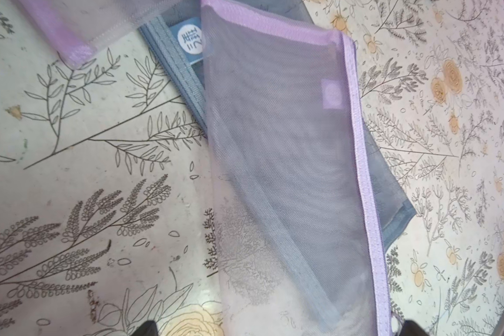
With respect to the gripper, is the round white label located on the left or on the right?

left

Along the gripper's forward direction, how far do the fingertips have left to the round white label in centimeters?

around 12 cm

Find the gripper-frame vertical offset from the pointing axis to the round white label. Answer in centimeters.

up: 7 cm

